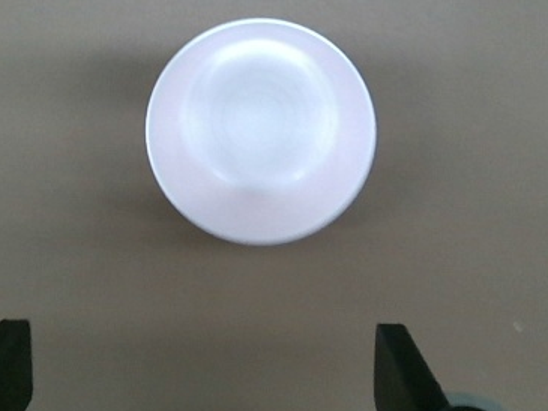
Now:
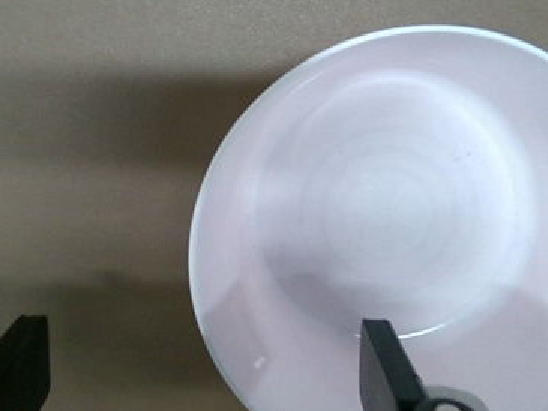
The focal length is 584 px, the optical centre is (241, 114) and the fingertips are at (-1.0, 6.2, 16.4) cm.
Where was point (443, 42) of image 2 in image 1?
[274, 27]
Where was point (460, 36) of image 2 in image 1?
[279, 25]
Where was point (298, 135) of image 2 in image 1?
[206, 77]
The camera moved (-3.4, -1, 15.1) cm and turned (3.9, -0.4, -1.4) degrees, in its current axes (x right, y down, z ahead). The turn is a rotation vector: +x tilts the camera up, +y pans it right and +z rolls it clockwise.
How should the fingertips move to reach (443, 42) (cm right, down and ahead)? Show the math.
Same point in image 1: (274, 27)
Lens distortion: small
Corrected for the turn = (274, 27) rotated by (-3.9, 0.4, 1.4) degrees = (279, 68)
Disparity in x = 279 - 443 = -164 px
Pixels from centre = 279 - 241 = 38 px
Depth = (focal length * move right - pixels from centre * move ahead) / disparity = (584 * (-3.4) - 38 * 15.1) / (-164) = (-1985.6 - 573.8) / (-164) = -2559.4 / (-164) = 15.6 cm
Right of the camera = (x - centre x) * depth / focal length = (443 - 241) * 15.6 / 584 = 5.4 cm
Down from the camera = (y - centre y) * depth / focal length = (42 - 114) * 15.6 / 584 = -1.9 cm
From the fingertips = (right, down, depth) - fingertips = (5.4, -1.9, 15.6) - (-1.0, 6.2, 16.4) = (6.4, -8.1, -0.8) cm
Would closing now pinch that exact spot? no
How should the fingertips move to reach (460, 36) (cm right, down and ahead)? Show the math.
Same point in image 1: (279, 25)
Lens distortion: small
Corrected for the turn = (279, 25) rotated by (-3.9, 0.4, 1.4) degrees = (284, 66)
Disparity in x = 284 - 460 = -176 px
Pixels from centre = 284 - 241 = 43 px
Depth = (focal length * move right - pixels from centre * move ahead) / disparity = (584 * (-3.4) - 43 * 15.1) / (-176) = (-1985.6 - 649.3) / (-176) = -2634.9 / (-176) = 15.0 cm
Right of the camera = (x - centre x) * depth / focal length = (460 - 241) * 15.0 / 584 = 5.6 cm
Down from the camera = (y - centre y) * depth / focal length = (36 - 114) * 15.0 / 584 = -2.0 cm
From the fingertips = (right, down, depth) - fingertips = (5.6, -2.0, 15.0) - (-1.0, 6.2, 16.4) = (6.6, -8.2, -1.4) cm
Would closing now pinch that exact spot? no
